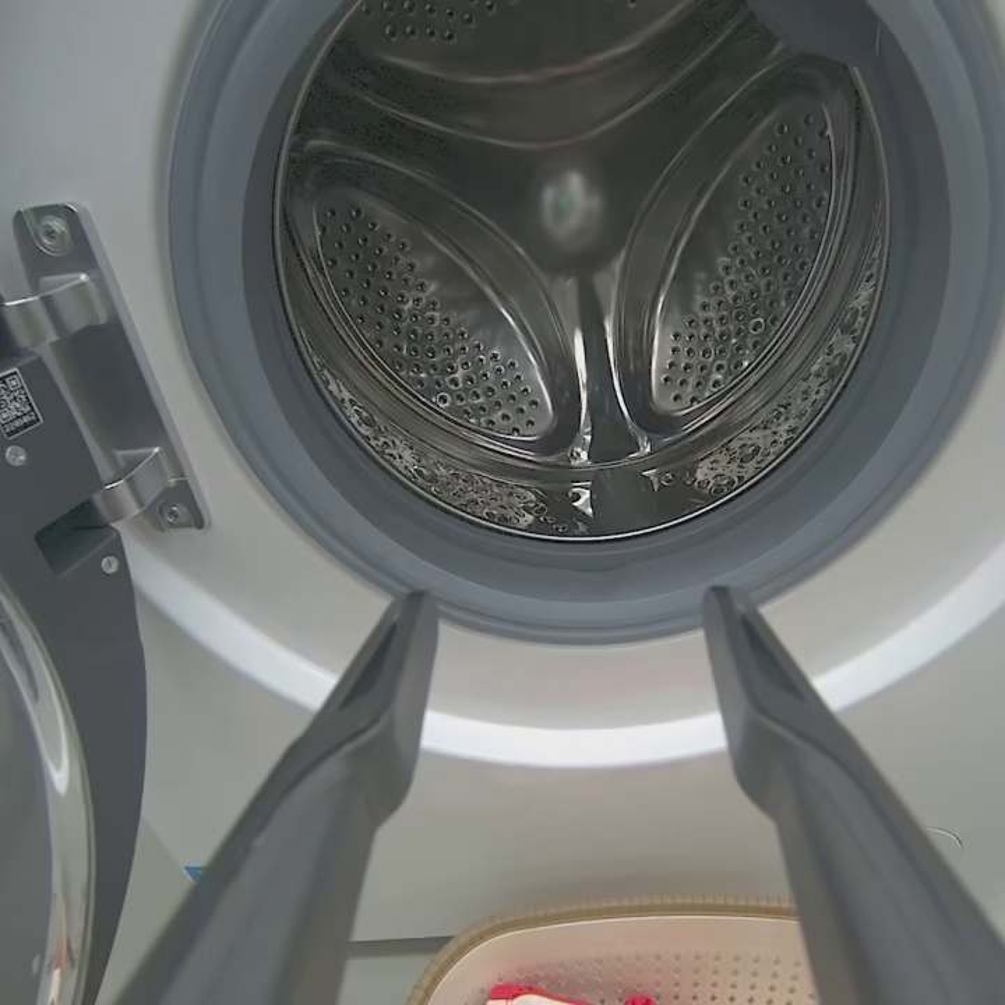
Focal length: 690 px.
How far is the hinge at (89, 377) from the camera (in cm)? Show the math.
Real size ≈ 12.0 cm
Endpoints: (24, 209), (144, 519)
Size in the image = sqrt((144 - 24)^2 + (519 - 209)^2) = 332 px
Depth = focal length * real size / size in the image = 690 * 12.0 / 332 = 24.9 cm
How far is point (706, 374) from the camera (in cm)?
60.6
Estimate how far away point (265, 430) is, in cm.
28.4
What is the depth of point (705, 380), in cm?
60.8
